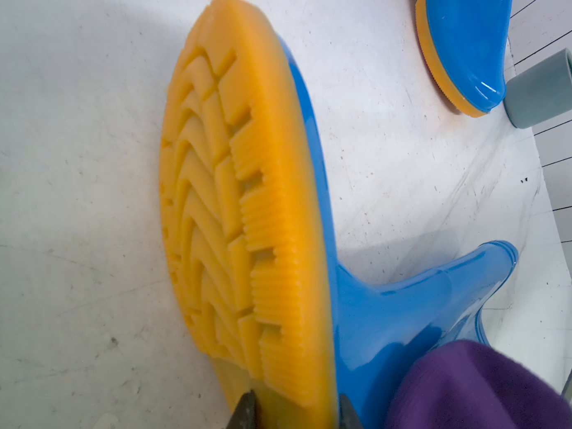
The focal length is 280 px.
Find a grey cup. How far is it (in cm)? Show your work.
Location: (544, 91)
Opposite edges: (531, 67), (554, 116)
Span in pixels = sqrt((554 - 531)^2 + (116 - 67)^2) = 54 px
Physical span ≈ 7.3 cm
Distance from the camera = focal length * physical span / span in pixels = 280 * 7.3 / 54 = 37.9 cm
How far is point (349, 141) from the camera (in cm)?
20.0
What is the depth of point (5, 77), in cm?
9.9
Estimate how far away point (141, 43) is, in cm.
12.7
